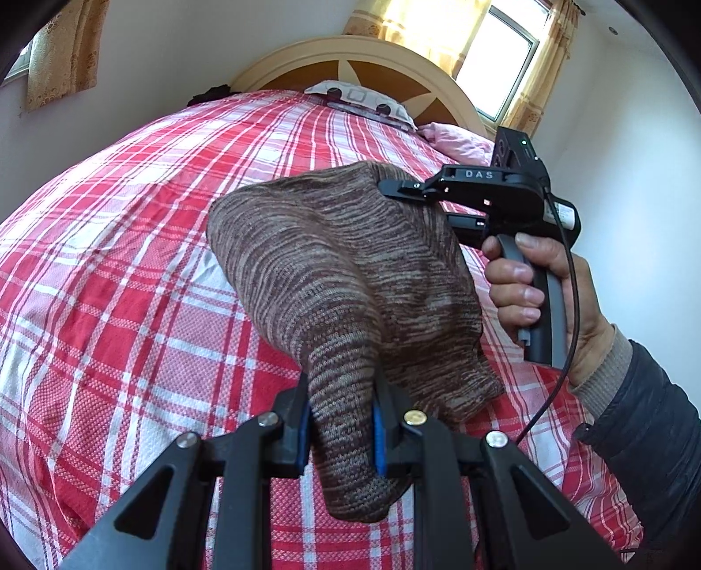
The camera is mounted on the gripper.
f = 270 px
i need the depth for point (x=159, y=374)
13.6 centimetres
please estimate depth for point (x=509, y=236)
19.4 centimetres
Report the depth value at point (x=367, y=113).
124.0 centimetres
Depth estimate for point (x=188, y=262), please.
21.2 centimetres
Tell me the distance between the camera and point (x=517, y=236).
18.3 centimetres
Please report the distance between the lens and point (x=177, y=298).
18.2 centimetres
